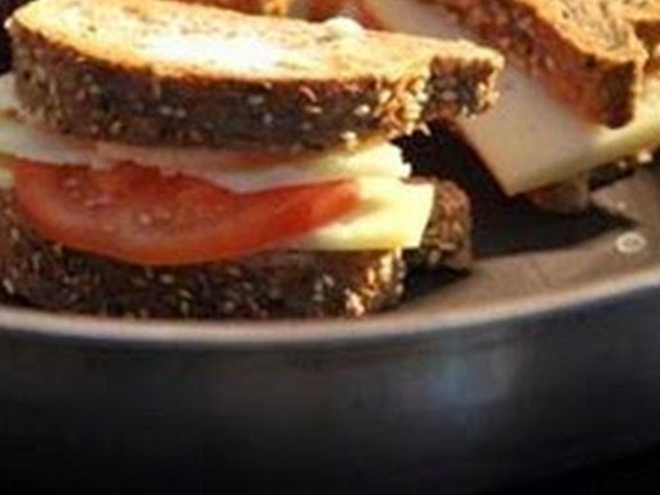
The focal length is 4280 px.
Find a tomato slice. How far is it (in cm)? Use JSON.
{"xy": [167, 211], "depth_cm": 86.5}
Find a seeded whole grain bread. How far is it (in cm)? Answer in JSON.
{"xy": [210, 280], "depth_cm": 86.8}
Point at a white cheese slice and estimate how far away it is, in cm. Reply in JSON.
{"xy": [174, 158], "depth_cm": 87.0}
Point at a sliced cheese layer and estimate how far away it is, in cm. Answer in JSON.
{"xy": [227, 170], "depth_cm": 87.0}
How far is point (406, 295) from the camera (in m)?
0.891
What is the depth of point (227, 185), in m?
0.866
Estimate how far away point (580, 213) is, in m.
0.921
